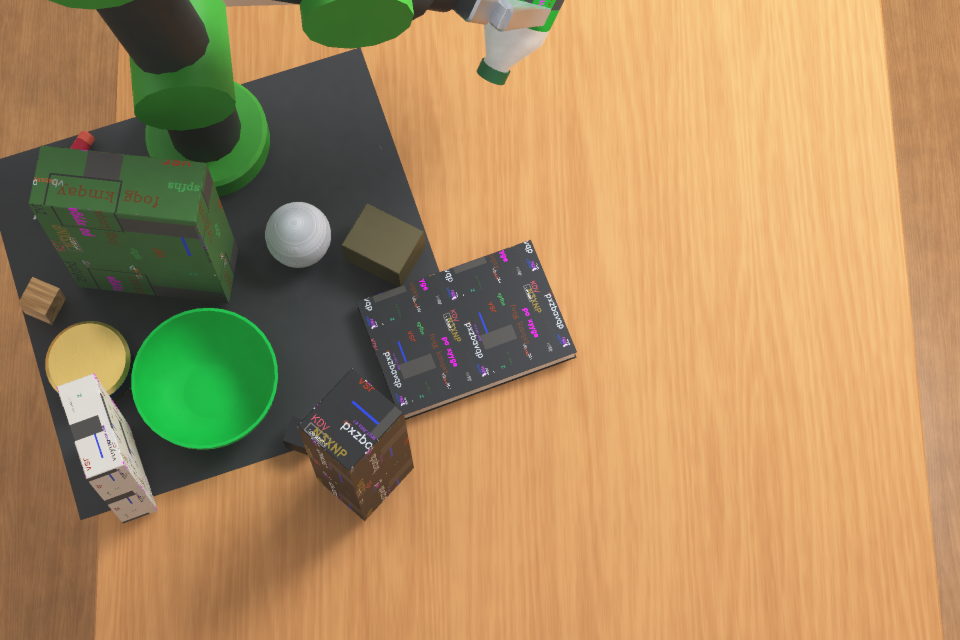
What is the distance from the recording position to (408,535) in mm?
1948

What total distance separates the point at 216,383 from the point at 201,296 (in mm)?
91

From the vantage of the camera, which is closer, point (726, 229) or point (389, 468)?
point (389, 468)

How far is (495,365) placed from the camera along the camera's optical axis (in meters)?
1.984

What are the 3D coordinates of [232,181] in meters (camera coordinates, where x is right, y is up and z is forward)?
(-0.253, 0.142, 2.039)

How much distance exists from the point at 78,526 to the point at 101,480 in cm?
97.7

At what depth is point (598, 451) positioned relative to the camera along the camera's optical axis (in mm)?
1973

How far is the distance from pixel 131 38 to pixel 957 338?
4.802ft

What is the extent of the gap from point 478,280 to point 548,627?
0.356 meters

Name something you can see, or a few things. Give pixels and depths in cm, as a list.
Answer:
- ball (298, 234): 198.3 cm

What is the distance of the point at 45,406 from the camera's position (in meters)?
2.808

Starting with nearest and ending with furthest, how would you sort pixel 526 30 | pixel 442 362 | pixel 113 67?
pixel 526 30 < pixel 442 362 < pixel 113 67

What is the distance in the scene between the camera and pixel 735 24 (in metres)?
2.121

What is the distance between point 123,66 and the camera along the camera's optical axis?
6.945 feet

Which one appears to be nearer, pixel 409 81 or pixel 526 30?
pixel 526 30

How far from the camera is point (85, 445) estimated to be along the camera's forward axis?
179.7 cm

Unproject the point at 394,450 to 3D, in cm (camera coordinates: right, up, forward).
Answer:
(-8.0, -12.1, 185.3)

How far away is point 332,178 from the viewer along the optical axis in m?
2.071
